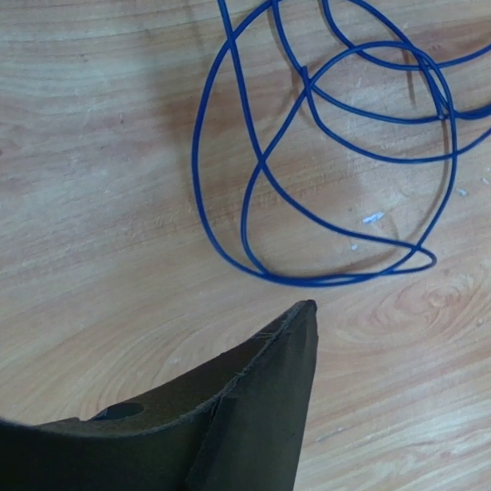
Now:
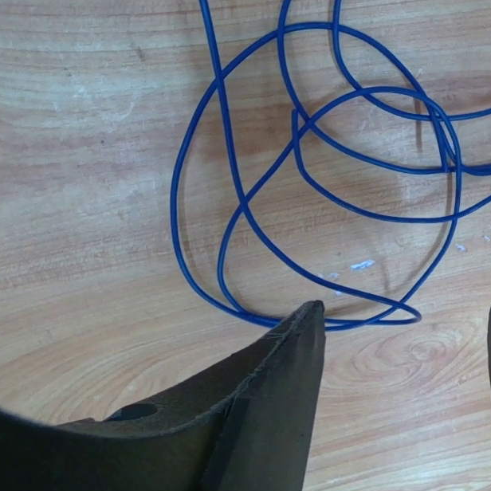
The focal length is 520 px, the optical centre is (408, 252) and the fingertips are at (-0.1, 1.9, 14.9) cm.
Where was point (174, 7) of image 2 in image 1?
out of view
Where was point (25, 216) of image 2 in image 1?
[58, 201]
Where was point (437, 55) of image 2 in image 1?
[419, 9]
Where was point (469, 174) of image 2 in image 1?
[462, 119]
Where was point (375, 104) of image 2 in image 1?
[368, 60]
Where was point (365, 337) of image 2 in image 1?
[384, 289]
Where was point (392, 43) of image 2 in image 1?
[377, 1]
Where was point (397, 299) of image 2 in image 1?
[413, 245]
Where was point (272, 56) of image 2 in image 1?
[268, 24]
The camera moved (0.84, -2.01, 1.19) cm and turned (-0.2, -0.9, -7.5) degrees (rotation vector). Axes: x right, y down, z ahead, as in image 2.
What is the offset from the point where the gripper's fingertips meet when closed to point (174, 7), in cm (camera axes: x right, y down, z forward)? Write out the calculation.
Same point in image 1: out of view, so can't triangulate
Depth by eye ≈ 13.9 cm
Right of the camera = (x - centre x) · depth / focal length = (174 - 408) · 13.9 / 520 = -6.3 cm
Down from the camera = (y - centre y) · depth / focal length = (7 - 252) · 13.9 / 520 = -6.5 cm
From the fingertips = (right, down, depth) - fingertips = (-6.3, -6.5, 13.9) - (-0.1, 1.9, 14.9) = (-6.2, -8.4, -1.0) cm
Would closing now pinch that exact spot? no
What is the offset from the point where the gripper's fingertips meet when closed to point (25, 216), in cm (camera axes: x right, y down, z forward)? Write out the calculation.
Same point in image 1: (58, 201)
Lens distortion: small
With the camera's turn undone = (58, 201) rotated by (0.2, 0.9, 7.5) degrees = (79, 155)
Shift in y = 155 - 216 = -61 px
Pixels from centre = 155 - 252 = -97 px
Depth = (focal length · move down - pixels from centre · move ahead) / shift = (520 · (-2.01) - (-97) · 1.19) / (-61) = (-1045.2 - (-115.43)) / (-61) = -929.77 / (-61) = 15.2 cm
Right of the camera = (x - centre x) · depth / focal length = (25 - 408) · 15.2 / 520 = -11.2 cm
Down from the camera = (y - centre y) · depth / focal length = (216 - 252) · 15.2 / 520 = -1.1 cm
From the fingertips = (right, down, depth) - fingertips = (-11.2, -1.1, 15.2) - (-0.1, 1.9, 14.9) = (-11.1, -3.0, 0.3) cm
Would closing now pinch that exact spot? no
